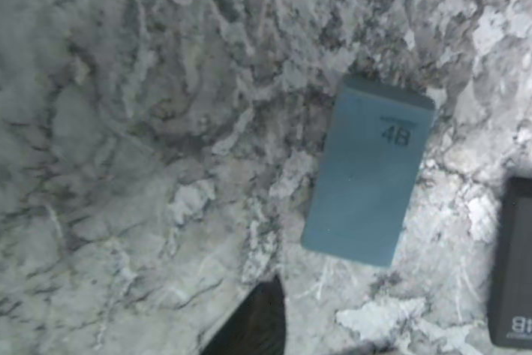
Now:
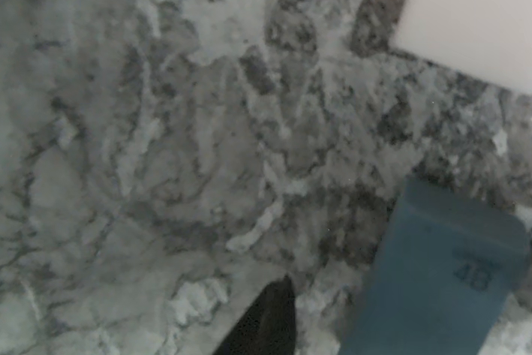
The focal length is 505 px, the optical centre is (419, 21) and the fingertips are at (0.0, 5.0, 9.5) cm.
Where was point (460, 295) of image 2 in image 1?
[389, 152]
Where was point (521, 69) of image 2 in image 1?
out of view
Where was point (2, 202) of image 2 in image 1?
[29, 136]
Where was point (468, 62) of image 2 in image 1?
out of view
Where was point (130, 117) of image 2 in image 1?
[131, 52]
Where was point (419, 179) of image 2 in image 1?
[354, 75]
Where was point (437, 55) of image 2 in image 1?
out of view
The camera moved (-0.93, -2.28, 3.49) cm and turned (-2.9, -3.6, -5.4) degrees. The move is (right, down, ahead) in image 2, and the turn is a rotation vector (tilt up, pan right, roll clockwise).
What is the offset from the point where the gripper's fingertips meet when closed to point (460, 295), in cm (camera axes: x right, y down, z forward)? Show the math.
In image 1: (389, 152)
Lens distortion: small
Without the rotation = (389, 152) rotated by (2.9, 3.6, 5.4) degrees = (410, 123)
Shift in y = 123 - 295 = -172 px
Pixels from centre = 123 - 21 = 102 px
Depth = (focal length * move down - pixels from centre * move ahead) / shift = (505 * (-2.28) - 102 * 3.49) / (-172) = (-1151.4 - 355.98) / (-172) = -1507.38 / (-172) = 8.8 cm
Right of the camera ~ 0.7 cm
Down from the camera ~ 4.5 cm
Offset = (right, down, depth) - fingertips = (0.7, 4.5, 8.8) - (0.0, 5.0, 9.5) = (0.7, -0.5, -0.7) cm
Would the fingertips close on that exact spot? yes
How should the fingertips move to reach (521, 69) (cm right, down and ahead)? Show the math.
In image 1: out of view, so can't triangulate
Depth ~ 7.8 cm
Right of the camera = (x - centre x) * depth / focal length = (521 - 419) * 7.8 / 505 = 1.6 cm
Down from the camera = (y - centre y) * depth / focal length = (69 - 21) * 7.8 / 505 = 0.7 cm
Offset = (right, down, depth) - fingertips = (1.6, 0.7, 7.8) - (0.0, 5.0, 9.5) = (1.6, -4.3, -1.7) cm
Would the fingertips close on that exact spot? no
